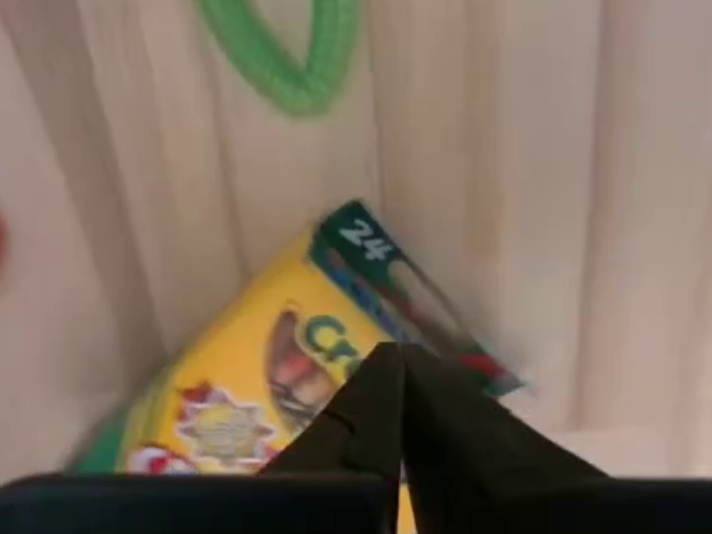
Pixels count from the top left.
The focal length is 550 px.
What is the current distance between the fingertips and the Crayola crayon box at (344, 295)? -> 2.6cm away.
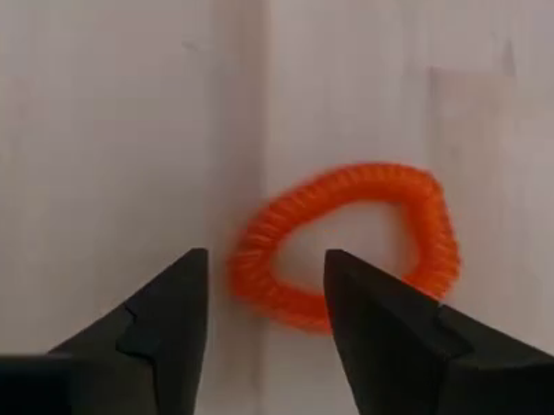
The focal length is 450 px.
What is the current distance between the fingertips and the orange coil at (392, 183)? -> 3.9cm away.
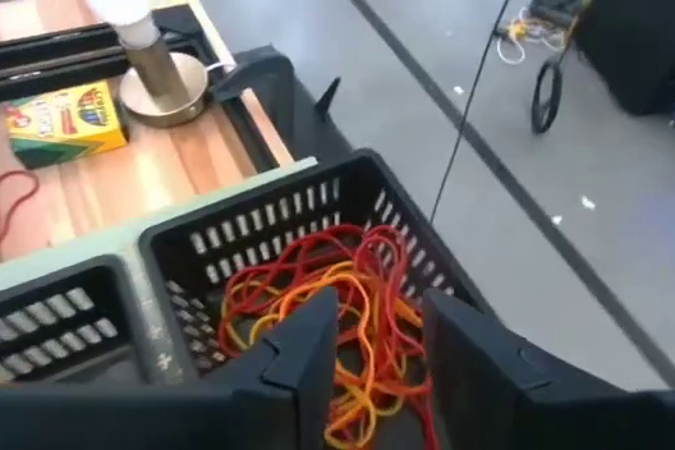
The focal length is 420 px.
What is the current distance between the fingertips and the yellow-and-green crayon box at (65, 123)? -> 43.7cm away.
